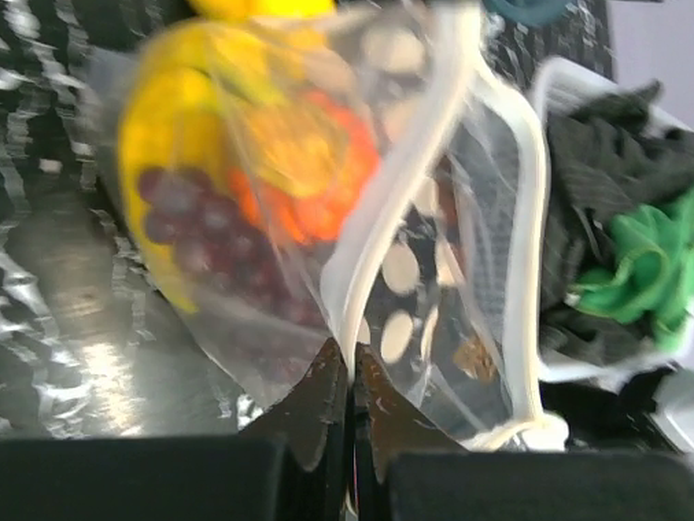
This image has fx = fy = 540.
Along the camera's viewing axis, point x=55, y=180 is 0.304m out.
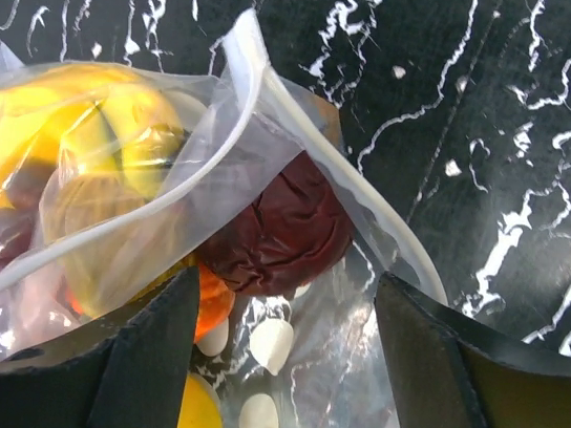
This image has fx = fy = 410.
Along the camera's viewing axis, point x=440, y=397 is 0.084m out.
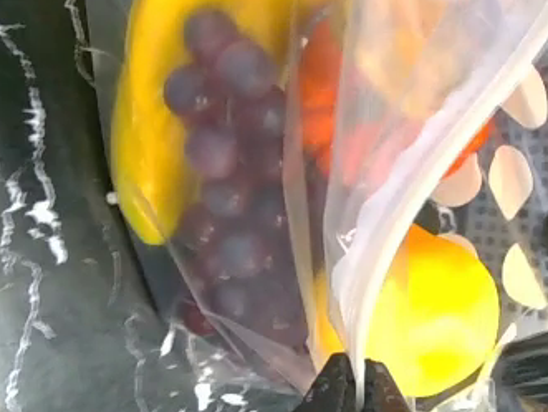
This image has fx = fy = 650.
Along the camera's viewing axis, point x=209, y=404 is 0.336m out.
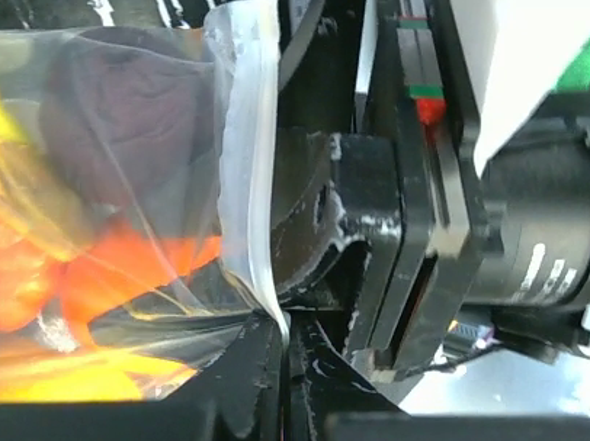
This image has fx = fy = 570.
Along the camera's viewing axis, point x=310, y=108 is 0.171m out.
